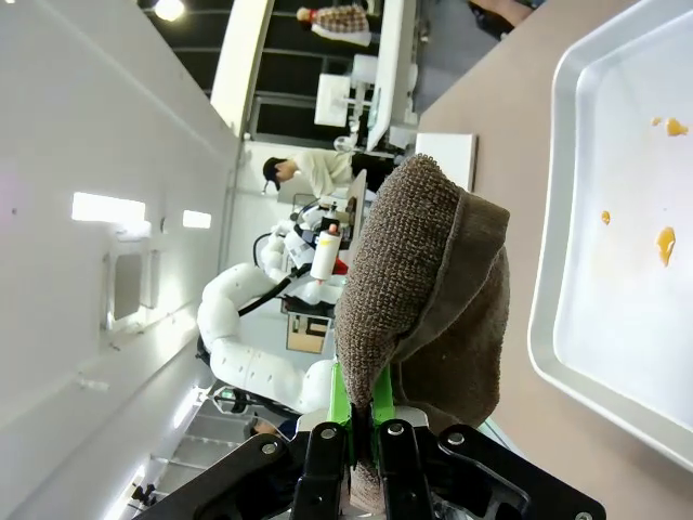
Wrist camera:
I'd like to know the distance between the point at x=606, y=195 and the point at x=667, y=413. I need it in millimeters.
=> It's about 209 millimeters.
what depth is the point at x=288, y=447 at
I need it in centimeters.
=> 10.2 centimeters.
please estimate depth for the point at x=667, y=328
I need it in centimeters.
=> 22.9 centimeters from the camera.
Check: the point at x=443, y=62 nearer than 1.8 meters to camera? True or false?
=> False.
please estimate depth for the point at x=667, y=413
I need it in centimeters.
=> Close to 20.9 centimeters.
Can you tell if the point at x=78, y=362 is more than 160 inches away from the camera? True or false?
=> False.
